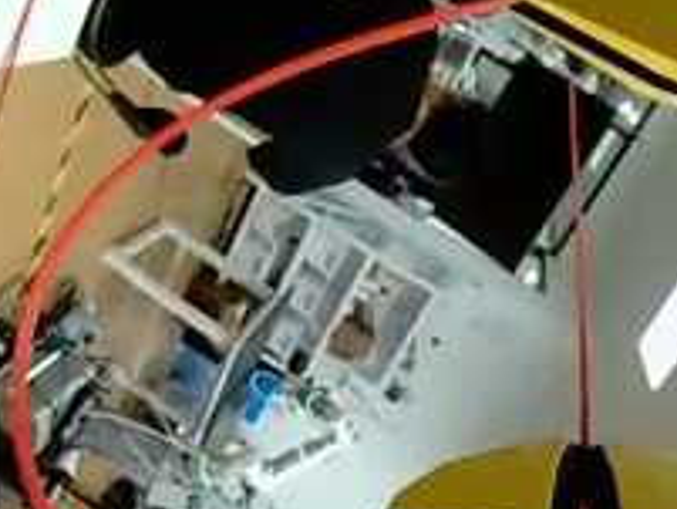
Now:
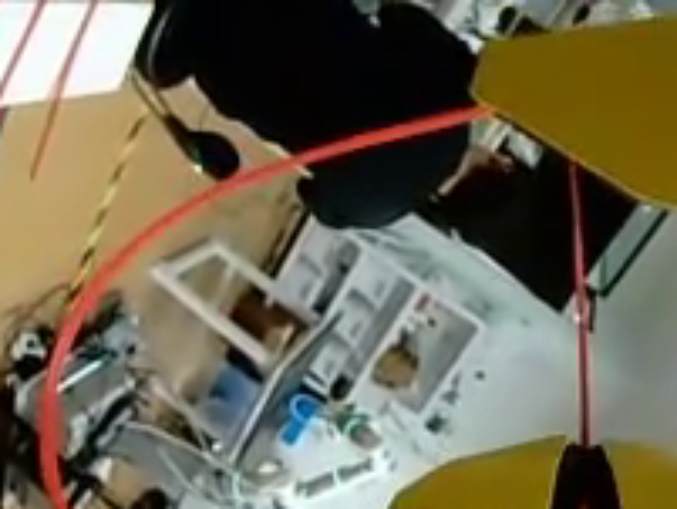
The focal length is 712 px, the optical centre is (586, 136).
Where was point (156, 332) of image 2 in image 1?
[112, 317]
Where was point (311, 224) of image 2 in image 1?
[260, 198]
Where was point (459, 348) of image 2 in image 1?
[413, 315]
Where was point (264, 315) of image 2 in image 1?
[217, 292]
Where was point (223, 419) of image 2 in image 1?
[185, 402]
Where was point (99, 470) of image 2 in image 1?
[67, 463]
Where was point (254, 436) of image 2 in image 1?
[216, 417]
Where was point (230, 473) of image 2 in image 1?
[196, 456]
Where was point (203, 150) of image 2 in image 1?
[151, 126]
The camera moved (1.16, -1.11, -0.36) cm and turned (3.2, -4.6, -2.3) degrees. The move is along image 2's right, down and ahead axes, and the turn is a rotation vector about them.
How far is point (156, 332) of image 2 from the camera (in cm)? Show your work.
In image 1: (112, 317)
Lens distortion: too large to triangulate
Depth by eye ≈ 304.5 cm
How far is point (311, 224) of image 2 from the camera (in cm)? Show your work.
In image 1: (260, 198)
Lens distortion: too large to triangulate
Depth by eye ≈ 447.2 cm
